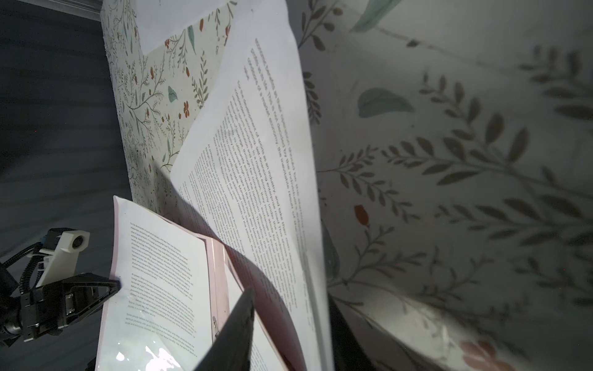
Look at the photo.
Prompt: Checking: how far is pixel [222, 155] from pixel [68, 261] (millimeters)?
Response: 381 mm

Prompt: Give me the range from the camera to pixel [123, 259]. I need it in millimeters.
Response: 345 mm

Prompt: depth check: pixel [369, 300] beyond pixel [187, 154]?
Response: no

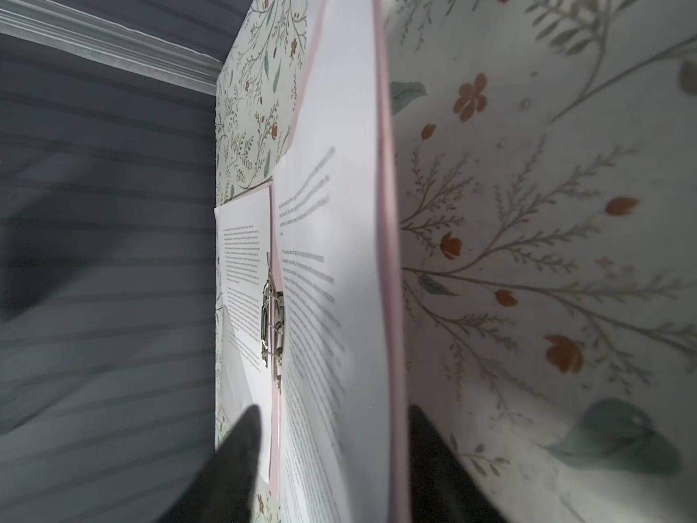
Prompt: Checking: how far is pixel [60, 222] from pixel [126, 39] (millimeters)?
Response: 306 mm

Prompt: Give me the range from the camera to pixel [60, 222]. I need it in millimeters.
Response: 443 mm

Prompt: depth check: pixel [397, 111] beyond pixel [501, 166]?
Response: yes

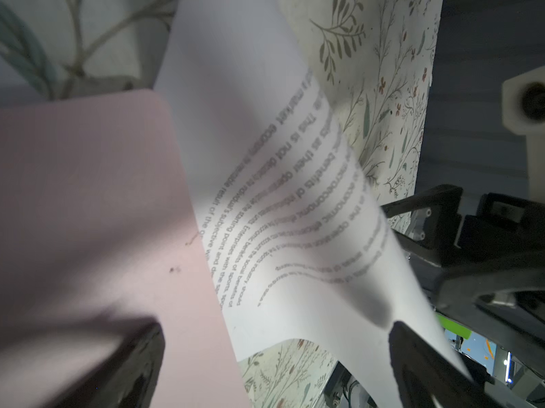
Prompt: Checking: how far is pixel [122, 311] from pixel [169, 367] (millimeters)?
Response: 41 mm

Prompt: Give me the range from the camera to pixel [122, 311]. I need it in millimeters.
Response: 85 mm

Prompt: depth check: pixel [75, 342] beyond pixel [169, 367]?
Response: no

